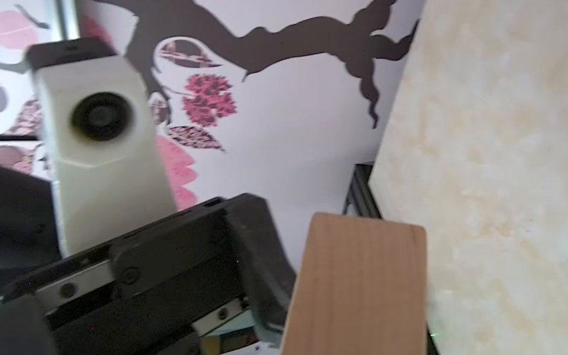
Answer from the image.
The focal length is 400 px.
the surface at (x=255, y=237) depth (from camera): 18 cm.
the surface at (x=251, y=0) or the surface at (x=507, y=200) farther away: The surface at (x=251, y=0).
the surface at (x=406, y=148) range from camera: 54 cm.
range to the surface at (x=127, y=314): 20 cm.
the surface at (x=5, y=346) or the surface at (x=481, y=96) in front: The surface at (x=5, y=346).
